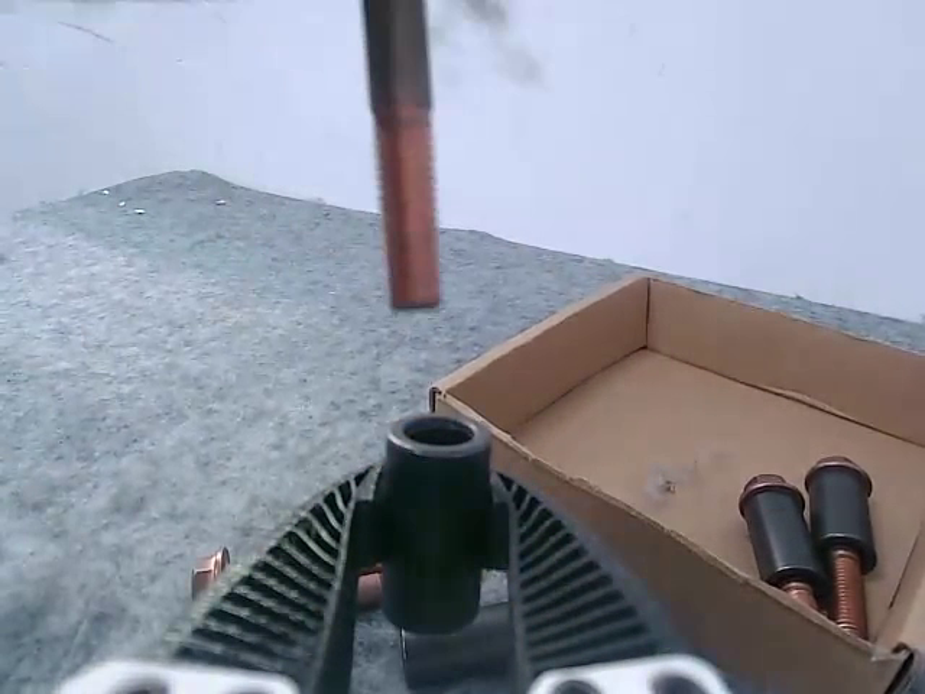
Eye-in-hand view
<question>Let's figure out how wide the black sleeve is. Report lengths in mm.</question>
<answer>20mm</answer>
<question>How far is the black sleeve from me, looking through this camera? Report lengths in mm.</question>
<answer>109mm</answer>
